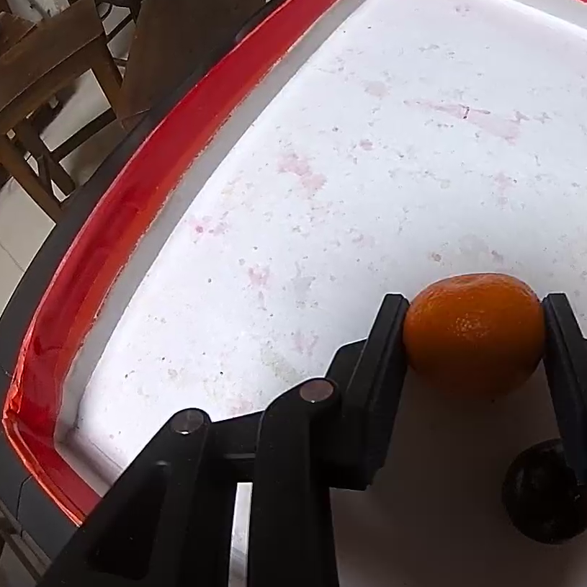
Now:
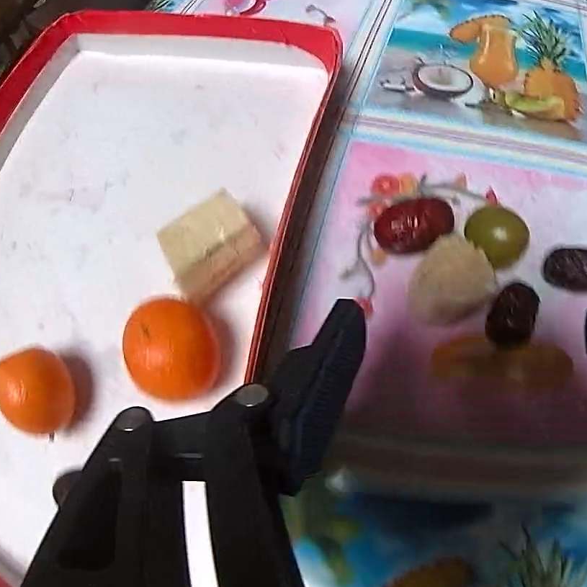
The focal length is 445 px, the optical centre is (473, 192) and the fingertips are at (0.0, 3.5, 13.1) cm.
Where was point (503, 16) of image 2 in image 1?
out of view
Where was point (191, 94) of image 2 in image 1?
[584, 57]
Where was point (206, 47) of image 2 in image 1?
out of view
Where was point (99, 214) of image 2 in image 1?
[517, 145]
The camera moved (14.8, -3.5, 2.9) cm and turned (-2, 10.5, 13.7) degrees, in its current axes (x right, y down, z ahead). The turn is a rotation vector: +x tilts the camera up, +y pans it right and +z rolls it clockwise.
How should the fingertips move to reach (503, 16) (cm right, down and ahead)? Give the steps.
Match in image 1: out of view, so can't triangulate
Depth by eye ~ 28.7 cm
Right of the camera ~ 2.0 cm
Down from the camera ~ -12.0 cm
From the fingertips = (right, down, depth) - fingertips = (2.0, -12.0, 28.7) - (0.0, 3.5, 13.1) = (2.0, -15.5, 15.6) cm
Between the fingers? no
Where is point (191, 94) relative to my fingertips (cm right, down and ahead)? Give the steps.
Match in image 1: (584, 57)
Lens distortion: too large to triangulate
Depth by eye ~ 19.7 cm
Right of the camera ~ -14.9 cm
Down from the camera ~ -5.1 cm
From the fingertips = (right, down, depth) - fingertips = (-14.9, -5.1, 19.7) - (0.0, 3.5, 13.1) = (-14.9, -8.6, 6.6) cm
Between the fingers? no
